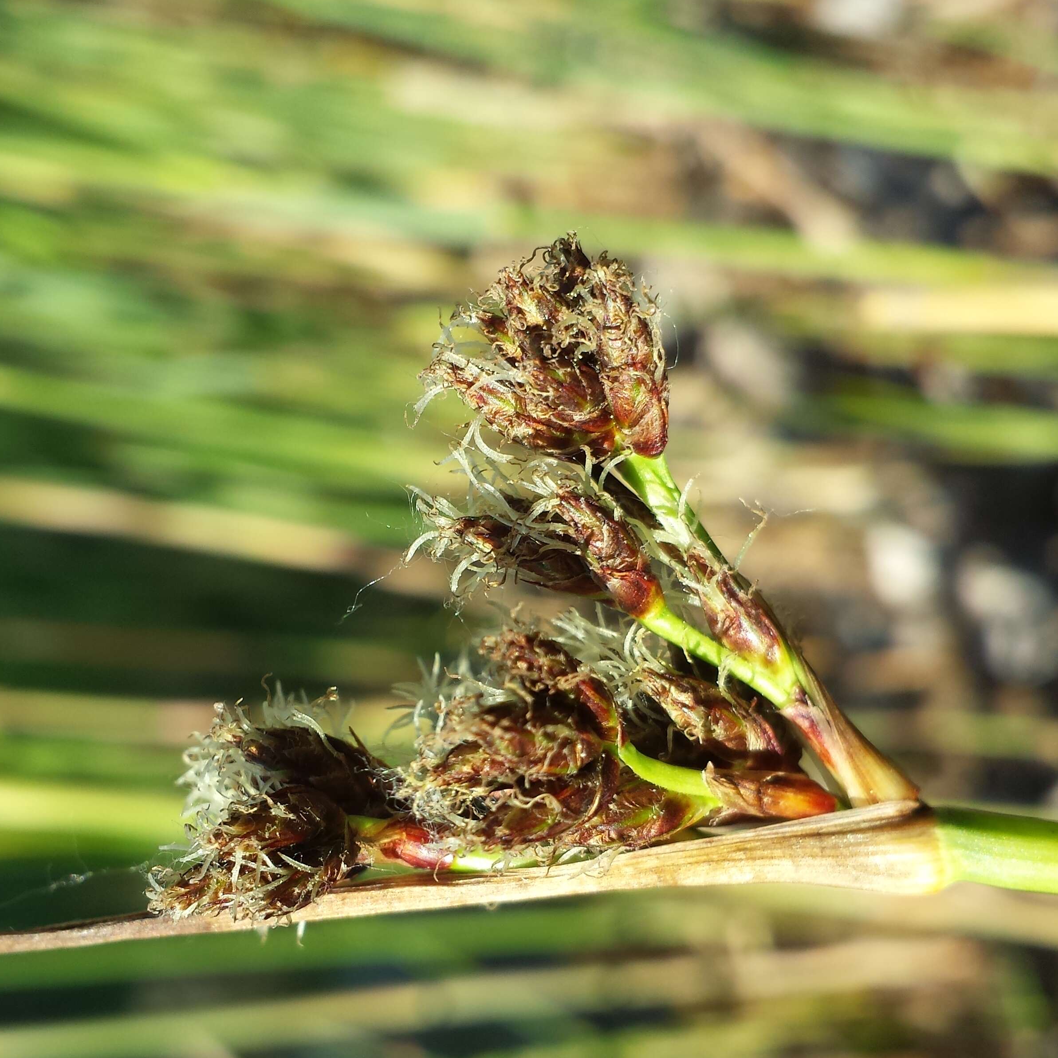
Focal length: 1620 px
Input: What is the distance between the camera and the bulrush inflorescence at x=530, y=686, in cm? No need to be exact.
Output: 6 cm, roughly.
